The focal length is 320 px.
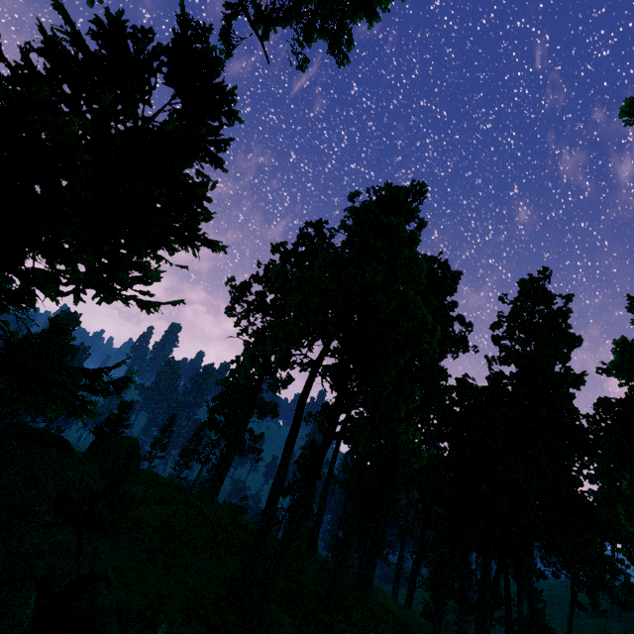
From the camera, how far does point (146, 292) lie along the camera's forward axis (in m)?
8.90

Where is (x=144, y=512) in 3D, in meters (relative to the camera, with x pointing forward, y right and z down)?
(19.41, -10.58, 11.98)

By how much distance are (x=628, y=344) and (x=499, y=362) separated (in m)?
25.1

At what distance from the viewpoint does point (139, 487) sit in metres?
25.2

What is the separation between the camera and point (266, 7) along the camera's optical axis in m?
24.2

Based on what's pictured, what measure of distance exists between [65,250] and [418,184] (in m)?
26.7

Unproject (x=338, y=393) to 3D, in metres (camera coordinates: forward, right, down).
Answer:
(15.05, 1.01, 3.65)

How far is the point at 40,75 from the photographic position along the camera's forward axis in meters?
6.96

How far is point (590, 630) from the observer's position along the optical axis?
76.7 meters

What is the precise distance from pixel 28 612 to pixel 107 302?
7202 mm

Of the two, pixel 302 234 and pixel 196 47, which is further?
pixel 302 234

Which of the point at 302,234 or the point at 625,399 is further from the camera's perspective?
the point at 302,234

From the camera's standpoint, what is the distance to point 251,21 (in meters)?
17.9

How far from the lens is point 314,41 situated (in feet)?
83.7

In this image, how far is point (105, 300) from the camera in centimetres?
962

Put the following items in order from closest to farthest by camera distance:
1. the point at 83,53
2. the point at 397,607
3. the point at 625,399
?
the point at 83,53, the point at 625,399, the point at 397,607

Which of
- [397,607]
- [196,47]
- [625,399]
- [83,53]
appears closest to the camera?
[83,53]

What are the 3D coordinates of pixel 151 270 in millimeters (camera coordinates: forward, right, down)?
(5969, -3124, -867)

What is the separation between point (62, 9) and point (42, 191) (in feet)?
13.3

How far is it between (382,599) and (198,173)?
3858cm

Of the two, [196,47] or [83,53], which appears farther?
[196,47]

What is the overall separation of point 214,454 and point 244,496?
498 inches

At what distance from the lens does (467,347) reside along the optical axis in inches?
1560
